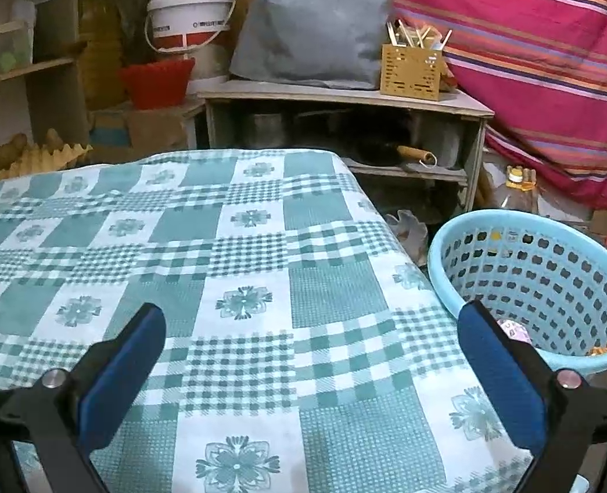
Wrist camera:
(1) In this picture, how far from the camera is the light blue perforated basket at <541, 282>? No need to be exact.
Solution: 16 inches
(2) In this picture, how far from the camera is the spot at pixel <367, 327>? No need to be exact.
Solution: 11 inches
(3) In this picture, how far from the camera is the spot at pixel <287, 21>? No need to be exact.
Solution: 32 inches
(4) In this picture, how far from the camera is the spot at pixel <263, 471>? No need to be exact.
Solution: 7 inches
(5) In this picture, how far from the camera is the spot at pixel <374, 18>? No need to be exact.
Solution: 30 inches
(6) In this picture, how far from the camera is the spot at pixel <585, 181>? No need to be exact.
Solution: 44 inches
